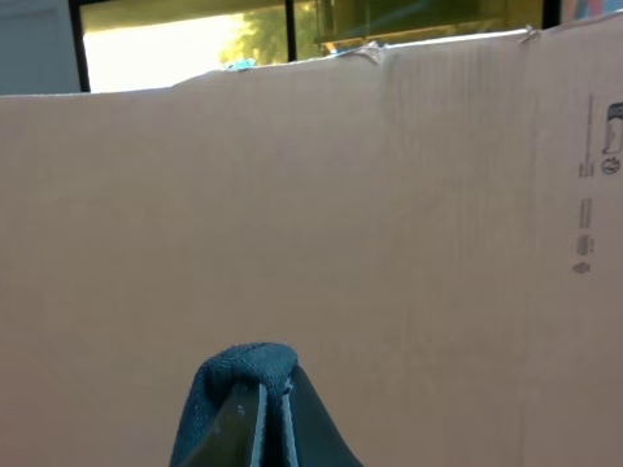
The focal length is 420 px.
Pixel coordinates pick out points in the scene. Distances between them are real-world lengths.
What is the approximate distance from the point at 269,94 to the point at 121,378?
1.244 feet

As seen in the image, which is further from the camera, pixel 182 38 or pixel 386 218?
pixel 182 38

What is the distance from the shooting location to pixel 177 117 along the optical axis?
0.417m

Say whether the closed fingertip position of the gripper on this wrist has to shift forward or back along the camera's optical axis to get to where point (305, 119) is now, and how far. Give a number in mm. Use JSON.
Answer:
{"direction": "forward", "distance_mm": 319}

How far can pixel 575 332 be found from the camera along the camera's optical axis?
18.15 inches

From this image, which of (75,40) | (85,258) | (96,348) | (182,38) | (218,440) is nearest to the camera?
(218,440)

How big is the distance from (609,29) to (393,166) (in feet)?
0.717

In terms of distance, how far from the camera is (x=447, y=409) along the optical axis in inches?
19.26

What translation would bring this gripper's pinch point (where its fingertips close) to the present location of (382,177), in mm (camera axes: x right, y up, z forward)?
(77, 90, 330)

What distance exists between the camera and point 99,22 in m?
2.235

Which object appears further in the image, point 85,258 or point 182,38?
point 182,38

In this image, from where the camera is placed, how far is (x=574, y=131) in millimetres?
413

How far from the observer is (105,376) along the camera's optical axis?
0.500 m

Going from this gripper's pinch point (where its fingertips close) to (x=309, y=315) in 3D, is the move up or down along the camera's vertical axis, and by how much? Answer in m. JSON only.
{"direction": "down", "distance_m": 0.056}

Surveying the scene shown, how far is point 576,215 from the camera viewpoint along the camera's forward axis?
43.1cm

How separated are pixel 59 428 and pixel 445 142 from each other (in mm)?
591

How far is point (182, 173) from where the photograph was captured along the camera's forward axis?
431mm

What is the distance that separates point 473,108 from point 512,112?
0.119 ft

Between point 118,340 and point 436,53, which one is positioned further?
point 118,340

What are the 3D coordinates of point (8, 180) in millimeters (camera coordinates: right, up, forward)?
(-337, 59, 440)

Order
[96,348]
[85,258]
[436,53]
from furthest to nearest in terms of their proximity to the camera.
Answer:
[96,348] > [85,258] > [436,53]

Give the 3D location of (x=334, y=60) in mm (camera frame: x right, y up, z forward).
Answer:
(21, 164, 401)

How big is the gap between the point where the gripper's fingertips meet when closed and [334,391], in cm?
42.2

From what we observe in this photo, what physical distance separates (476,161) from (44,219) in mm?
463

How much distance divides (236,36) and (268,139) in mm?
2115

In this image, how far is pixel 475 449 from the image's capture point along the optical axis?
500 mm

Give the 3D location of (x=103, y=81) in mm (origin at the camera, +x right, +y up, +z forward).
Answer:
(-1204, 882, 2335)
